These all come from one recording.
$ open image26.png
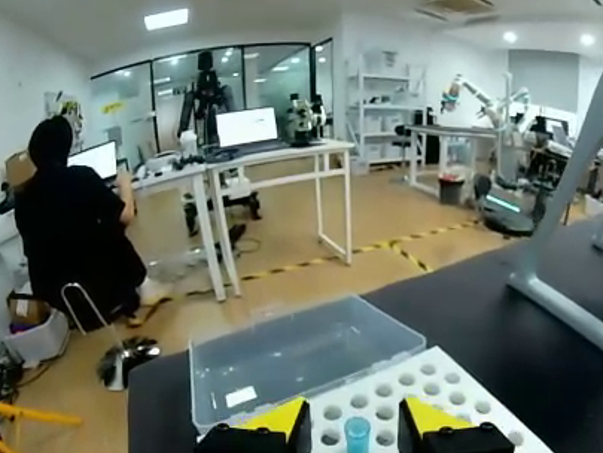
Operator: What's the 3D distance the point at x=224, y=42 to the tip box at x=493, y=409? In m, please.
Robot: About 5.97 m.
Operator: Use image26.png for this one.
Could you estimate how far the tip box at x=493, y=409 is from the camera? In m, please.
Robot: About 0.10 m from the camera.
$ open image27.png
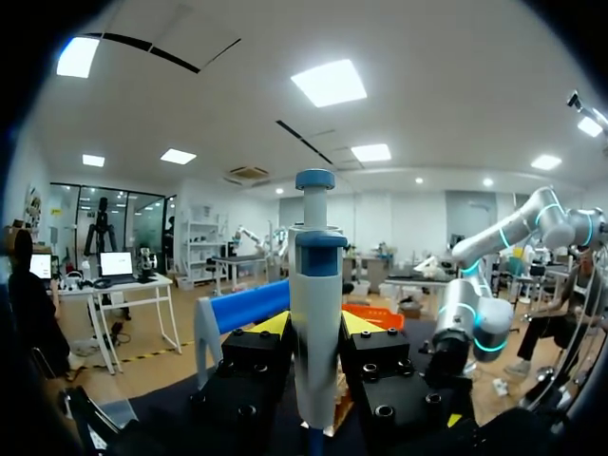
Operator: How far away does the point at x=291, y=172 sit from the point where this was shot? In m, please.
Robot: Approximately 4.35 m.
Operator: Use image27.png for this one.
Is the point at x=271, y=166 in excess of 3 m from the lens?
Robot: Yes.
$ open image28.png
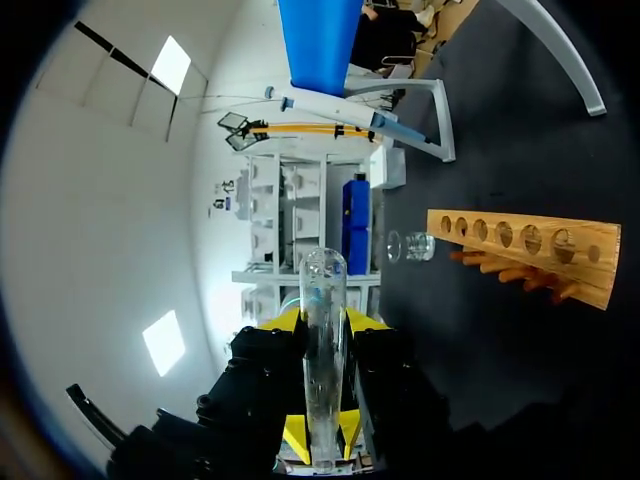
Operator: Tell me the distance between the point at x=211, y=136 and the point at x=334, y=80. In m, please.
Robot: Somewhere around 2.73 m.
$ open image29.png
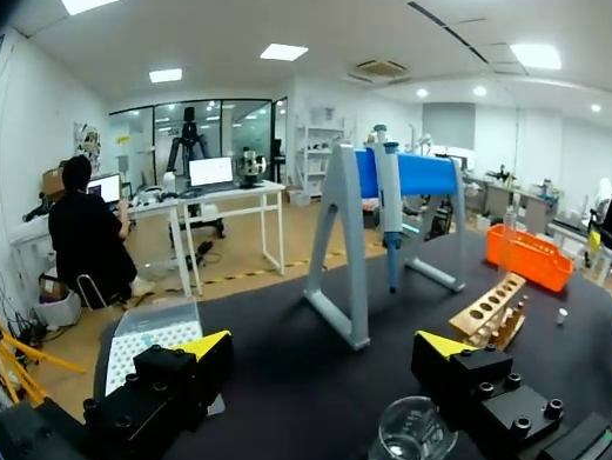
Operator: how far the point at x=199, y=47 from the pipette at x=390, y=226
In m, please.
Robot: Around 3.87 m, point to point.
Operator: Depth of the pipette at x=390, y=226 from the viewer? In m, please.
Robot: Roughly 0.31 m from the viewpoint.
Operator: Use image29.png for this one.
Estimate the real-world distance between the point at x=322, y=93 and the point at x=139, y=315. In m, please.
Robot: Close to 5.21 m.
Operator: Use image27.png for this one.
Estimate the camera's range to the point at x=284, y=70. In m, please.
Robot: About 1.37 m.
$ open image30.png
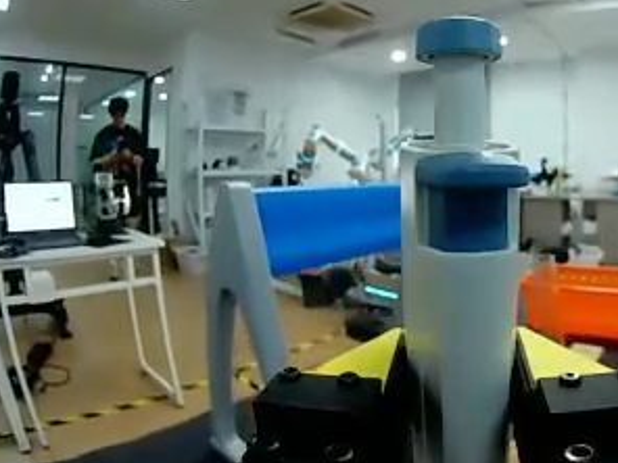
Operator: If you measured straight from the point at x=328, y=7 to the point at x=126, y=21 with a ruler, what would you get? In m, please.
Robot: My estimate is 2.38 m.
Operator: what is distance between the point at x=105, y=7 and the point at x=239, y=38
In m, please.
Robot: About 1.75 m, straight-line.
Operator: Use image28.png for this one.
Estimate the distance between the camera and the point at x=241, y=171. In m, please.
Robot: It's about 2.29 m away.
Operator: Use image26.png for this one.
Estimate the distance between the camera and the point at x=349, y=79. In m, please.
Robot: 4.42 m from the camera.
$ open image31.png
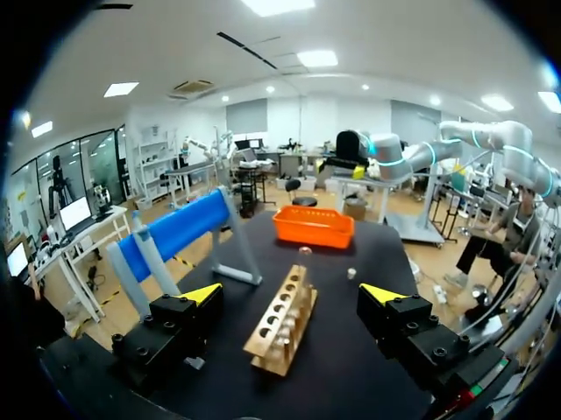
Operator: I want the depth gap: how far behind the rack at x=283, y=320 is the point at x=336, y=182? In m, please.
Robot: The point at x=336, y=182 sits 3.32 m further back.
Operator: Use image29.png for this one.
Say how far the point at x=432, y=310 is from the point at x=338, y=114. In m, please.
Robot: Best guess: 5.15 m.
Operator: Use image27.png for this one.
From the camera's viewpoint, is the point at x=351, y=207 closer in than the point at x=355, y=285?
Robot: No.
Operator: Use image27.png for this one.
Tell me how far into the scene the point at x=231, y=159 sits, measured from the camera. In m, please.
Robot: The depth is 3.39 m.
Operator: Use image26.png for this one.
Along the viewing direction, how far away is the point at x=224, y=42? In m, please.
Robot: I'd estimate 4.80 m.
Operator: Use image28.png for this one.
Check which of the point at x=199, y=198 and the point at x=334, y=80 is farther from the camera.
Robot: The point at x=199, y=198 is the more distant one.
